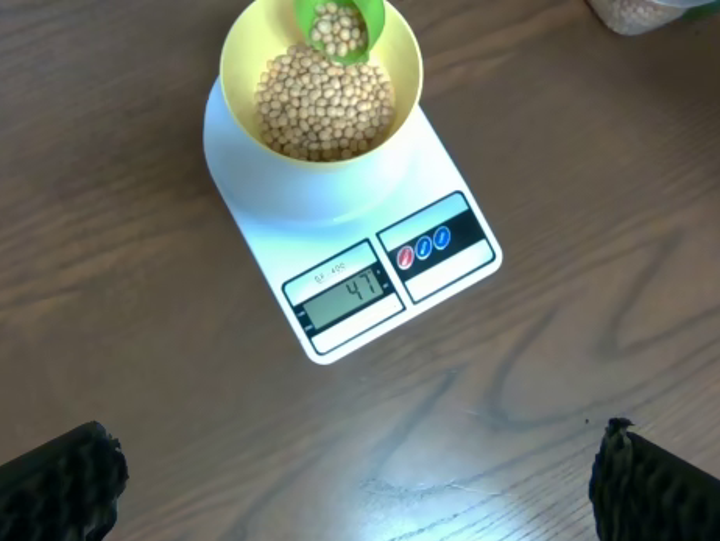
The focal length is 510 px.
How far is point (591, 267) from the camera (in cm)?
36.7
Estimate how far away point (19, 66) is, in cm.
37.9
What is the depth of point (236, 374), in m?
0.348
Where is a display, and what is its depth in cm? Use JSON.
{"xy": [352, 293], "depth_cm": 34.2}
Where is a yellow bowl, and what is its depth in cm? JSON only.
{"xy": [262, 33], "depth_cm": 31.9}
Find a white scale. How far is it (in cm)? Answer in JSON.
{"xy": [374, 256], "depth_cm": 34.3}
